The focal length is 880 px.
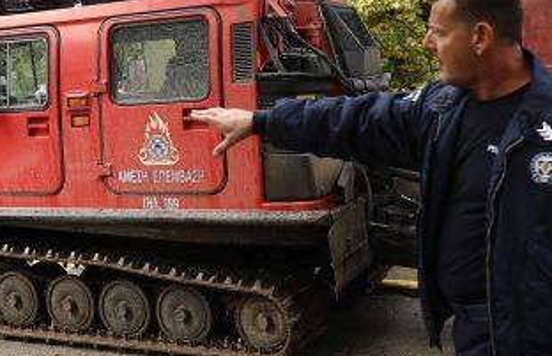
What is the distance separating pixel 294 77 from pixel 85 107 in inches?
62.0

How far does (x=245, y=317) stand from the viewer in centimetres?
590

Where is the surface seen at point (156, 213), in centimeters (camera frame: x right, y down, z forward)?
(-81, 24, 593)

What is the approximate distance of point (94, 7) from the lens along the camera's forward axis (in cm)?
610

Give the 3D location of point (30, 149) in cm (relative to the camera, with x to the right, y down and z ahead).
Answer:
(-181, -21, 638)

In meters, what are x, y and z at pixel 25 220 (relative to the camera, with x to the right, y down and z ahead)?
(-1.86, 0.31, 6.41)

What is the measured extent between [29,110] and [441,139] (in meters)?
4.43

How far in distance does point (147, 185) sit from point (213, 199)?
51 cm

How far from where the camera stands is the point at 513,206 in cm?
237

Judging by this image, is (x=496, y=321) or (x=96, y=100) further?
(x=96, y=100)

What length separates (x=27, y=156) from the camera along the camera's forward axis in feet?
21.0

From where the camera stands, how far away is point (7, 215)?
6.44 meters

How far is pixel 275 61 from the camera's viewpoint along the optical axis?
560 cm

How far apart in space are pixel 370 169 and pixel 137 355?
211cm

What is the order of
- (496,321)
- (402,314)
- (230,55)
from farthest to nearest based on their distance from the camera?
(402,314) → (230,55) → (496,321)

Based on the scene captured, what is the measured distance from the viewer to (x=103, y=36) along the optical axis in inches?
238

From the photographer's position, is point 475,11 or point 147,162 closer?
point 475,11

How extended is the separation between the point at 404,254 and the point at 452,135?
11.8 feet

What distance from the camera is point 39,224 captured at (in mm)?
6367

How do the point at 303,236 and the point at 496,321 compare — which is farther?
the point at 303,236

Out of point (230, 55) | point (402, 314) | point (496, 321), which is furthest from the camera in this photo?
point (402, 314)

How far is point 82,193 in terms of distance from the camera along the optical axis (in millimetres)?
6220

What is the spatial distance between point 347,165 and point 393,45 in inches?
259
